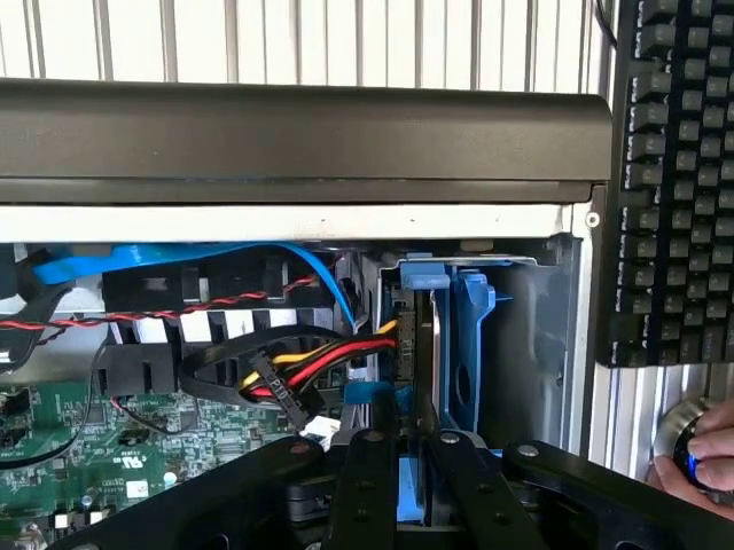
Q: Of the bay wall at (547, 332) and the keyboard at (676, 172), which lies nearer to the camera?
A: The bay wall
Q: How far are the keyboard at (676, 172) and the bay wall at (547, 332) from each other?
A: About 19.0 centimetres
Q: closest to cam between pixel (131, 402) and pixel (502, 494)?
A: Pixel (502, 494)
Q: what depth is pixel (123, 295) at
A: About 20.3 centimetres
Q: In the actual world, pixel (123, 295) is how far from pixel (678, 211)?
A: About 33.5 centimetres
Q: Could you estimate how far pixel (563, 177) is from the camera?
A: About 14.6 centimetres
